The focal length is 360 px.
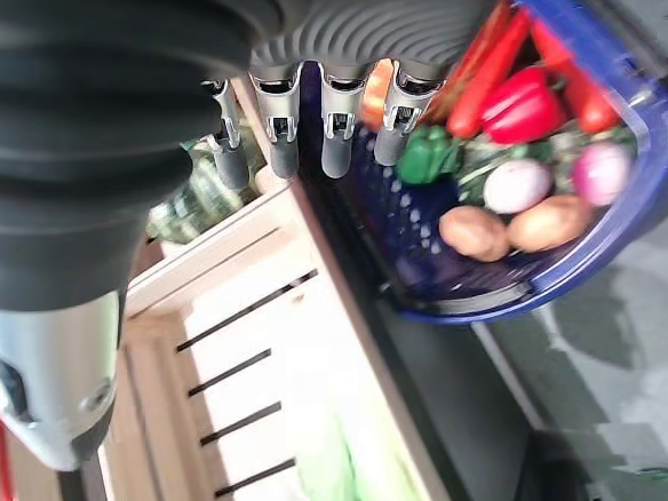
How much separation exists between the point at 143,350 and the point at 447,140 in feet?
1.825

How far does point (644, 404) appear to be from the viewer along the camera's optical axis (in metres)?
0.606

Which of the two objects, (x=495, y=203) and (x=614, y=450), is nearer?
(x=495, y=203)

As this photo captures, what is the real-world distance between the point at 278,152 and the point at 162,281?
0.394 m

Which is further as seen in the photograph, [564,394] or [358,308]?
[564,394]

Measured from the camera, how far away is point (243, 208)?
1.411ft

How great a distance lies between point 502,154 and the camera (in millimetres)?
495

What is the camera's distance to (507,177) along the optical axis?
1.537 feet

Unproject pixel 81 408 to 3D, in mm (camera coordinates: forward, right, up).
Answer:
(60, -44, -27)

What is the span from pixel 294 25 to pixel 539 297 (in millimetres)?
337

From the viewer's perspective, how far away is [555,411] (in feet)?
2.277

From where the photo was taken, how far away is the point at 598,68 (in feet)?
0.908

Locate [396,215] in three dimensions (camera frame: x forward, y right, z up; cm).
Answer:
(53.9, 9.0, 5.1)

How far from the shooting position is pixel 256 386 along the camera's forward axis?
0.577 m

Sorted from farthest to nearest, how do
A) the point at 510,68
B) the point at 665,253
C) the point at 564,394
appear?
the point at 564,394 → the point at 665,253 → the point at 510,68

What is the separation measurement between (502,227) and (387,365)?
253 mm

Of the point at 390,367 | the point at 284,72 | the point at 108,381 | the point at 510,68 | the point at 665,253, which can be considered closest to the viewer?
the point at 108,381

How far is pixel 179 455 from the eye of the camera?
1.710 feet

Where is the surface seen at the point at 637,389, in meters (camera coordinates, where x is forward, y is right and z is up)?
(0.608, 0.482, -0.222)

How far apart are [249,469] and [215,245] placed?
0.362m

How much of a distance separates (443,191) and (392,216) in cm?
9.0

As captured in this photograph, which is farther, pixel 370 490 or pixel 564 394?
pixel 564 394

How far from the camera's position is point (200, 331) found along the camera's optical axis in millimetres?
610
